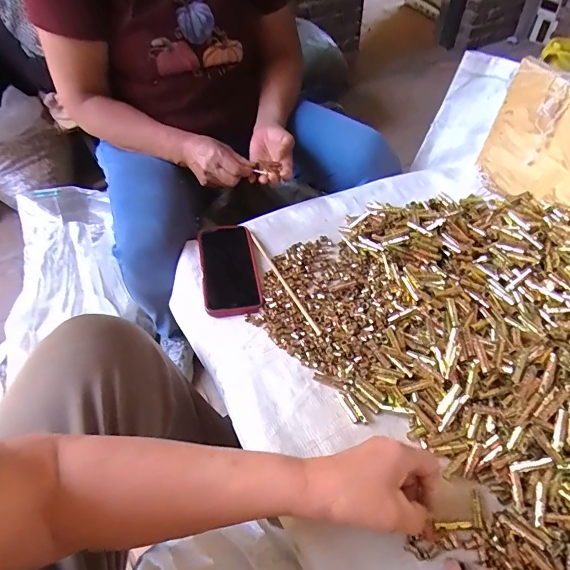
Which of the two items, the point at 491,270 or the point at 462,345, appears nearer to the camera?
the point at 462,345

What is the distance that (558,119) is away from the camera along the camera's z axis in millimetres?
549

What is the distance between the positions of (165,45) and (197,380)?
0.67 meters

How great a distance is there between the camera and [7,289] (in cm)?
102.5

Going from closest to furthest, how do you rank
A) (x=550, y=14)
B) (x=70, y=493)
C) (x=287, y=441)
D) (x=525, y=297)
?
(x=70, y=493)
(x=287, y=441)
(x=525, y=297)
(x=550, y=14)

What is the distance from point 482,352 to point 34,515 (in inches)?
17.13

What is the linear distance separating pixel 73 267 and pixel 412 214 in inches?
26.27

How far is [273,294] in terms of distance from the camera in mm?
561

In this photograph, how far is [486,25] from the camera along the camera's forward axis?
1.94m

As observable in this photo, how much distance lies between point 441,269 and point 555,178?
0.749 feet

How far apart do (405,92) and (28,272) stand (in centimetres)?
166.0

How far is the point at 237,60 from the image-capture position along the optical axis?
693 mm

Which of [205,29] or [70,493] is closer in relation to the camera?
[70,493]

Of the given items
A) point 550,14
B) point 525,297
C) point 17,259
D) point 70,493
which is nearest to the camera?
point 70,493

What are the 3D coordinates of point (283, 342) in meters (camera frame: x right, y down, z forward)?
(-0.002, 0.074, 0.515)

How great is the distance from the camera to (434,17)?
2149 millimetres

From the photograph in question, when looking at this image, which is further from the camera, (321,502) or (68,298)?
(68,298)

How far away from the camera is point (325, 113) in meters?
0.71

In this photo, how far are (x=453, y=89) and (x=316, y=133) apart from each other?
242 millimetres

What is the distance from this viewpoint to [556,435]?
39.1 centimetres

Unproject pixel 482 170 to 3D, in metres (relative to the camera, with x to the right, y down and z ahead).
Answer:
(0.340, -0.197, 0.690)

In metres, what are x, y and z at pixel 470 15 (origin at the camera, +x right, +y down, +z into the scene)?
(0.886, -1.285, 1.911)

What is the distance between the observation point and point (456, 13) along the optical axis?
2.00 meters
